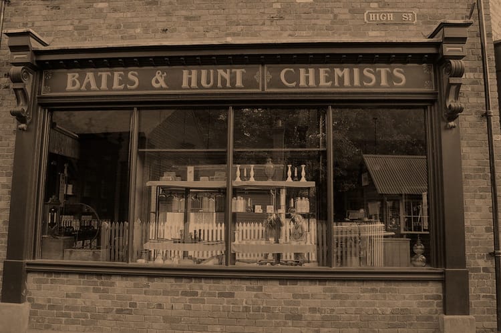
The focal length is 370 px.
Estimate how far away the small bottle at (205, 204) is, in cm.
571.9
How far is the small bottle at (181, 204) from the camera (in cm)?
582.8
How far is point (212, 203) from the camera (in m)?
5.672
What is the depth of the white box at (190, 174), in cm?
583.6
